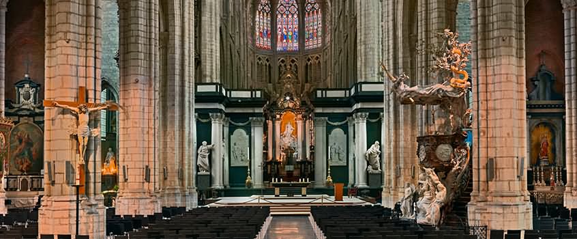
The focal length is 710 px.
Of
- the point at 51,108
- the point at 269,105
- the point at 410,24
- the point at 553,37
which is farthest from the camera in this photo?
the point at 269,105

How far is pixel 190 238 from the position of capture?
15.0 m

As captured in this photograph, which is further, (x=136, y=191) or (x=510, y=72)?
(x=136, y=191)

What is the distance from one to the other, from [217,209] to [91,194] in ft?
28.3

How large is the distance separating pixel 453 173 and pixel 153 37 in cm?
1275

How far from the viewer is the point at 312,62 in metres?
76.9

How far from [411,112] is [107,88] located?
21.6 m

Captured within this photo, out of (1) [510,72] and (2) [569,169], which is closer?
(1) [510,72]

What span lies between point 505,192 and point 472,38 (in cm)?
479

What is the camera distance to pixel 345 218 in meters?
21.6

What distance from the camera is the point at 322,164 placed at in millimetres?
50219

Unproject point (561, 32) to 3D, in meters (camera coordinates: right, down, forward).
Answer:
(15.72, -5.01, 40.81)

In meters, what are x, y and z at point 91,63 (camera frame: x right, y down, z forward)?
(-5.64, -1.61, 20.31)

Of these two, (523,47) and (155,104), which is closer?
(523,47)

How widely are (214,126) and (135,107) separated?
64.7 feet

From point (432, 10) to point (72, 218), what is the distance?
16.4 meters

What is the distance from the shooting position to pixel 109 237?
2098 cm

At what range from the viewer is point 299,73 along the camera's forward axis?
76.9 metres

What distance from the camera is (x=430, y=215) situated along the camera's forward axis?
74.4ft

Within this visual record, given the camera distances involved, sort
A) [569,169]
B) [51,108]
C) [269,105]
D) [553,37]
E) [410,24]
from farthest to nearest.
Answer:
1. [269,105]
2. [553,37]
3. [410,24]
4. [569,169]
5. [51,108]

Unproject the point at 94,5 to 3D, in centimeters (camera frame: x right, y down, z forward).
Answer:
(-561, -331, 2052)

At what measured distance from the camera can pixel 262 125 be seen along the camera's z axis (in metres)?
49.7

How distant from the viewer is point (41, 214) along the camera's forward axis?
63.5 ft
